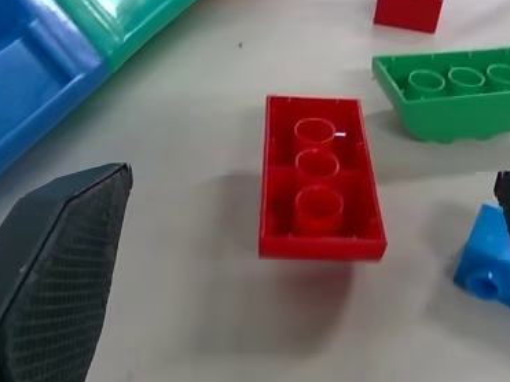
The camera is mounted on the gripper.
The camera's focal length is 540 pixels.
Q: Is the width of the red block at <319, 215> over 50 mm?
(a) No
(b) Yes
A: (a)
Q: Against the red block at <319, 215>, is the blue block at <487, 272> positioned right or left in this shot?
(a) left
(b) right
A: (b)
